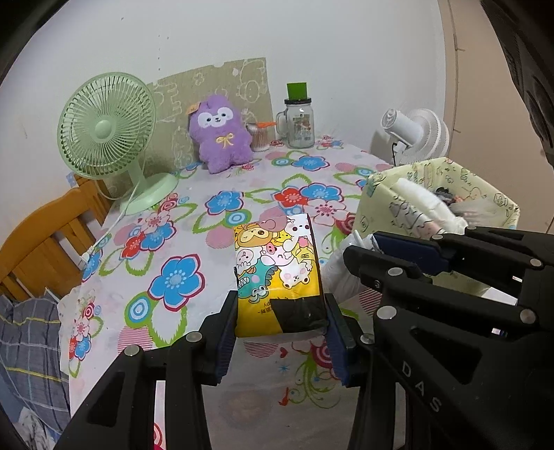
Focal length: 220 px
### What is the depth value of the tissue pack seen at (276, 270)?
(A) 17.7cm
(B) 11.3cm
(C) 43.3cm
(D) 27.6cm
B

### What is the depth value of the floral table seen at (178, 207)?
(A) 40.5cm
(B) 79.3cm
A

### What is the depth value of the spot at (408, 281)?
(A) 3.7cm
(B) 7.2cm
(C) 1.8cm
B

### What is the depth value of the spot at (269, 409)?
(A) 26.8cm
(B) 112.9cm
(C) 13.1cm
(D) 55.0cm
C

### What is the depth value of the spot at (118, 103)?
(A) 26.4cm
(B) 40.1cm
A

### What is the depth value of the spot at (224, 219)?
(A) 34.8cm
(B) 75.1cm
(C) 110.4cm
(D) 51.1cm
A

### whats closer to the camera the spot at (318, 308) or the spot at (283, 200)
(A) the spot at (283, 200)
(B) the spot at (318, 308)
B

